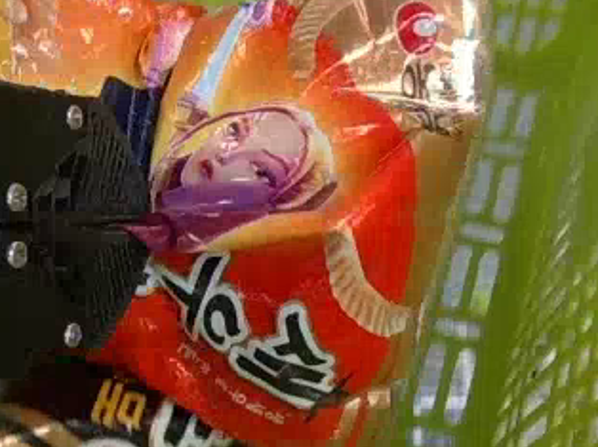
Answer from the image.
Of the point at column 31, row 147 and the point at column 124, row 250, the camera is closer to the point at column 31, row 147.
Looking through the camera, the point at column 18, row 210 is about 14 cm away.
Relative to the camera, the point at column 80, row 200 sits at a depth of 16 cm.
